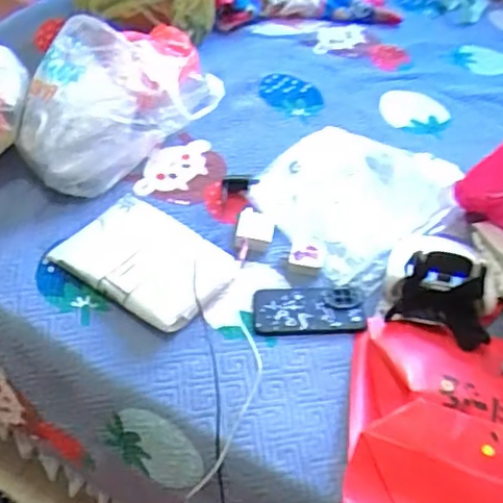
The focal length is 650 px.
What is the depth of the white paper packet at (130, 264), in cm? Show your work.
Opposite edges: (45, 256), (239, 269)
True size across the line of sight ≈ 29.3 cm
Apparent size = √((239 - 45)² + (269 - 256)²) = 194 px
Distance from the camera = focal length · true size / apparent size = 650 · 29.3 / 194 = 98.2 cm
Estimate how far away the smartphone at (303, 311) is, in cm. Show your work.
Opposite edges: (252, 312), (364, 309)
True size across the line of sight ≈ 16.5 cm
Apparent size = √((364 - 252)² + (312 - 309)²) = 112 px
Distance from the camera = focal length · true size / apparent size = 650 · 16.5 / 112 = 95.8 cm
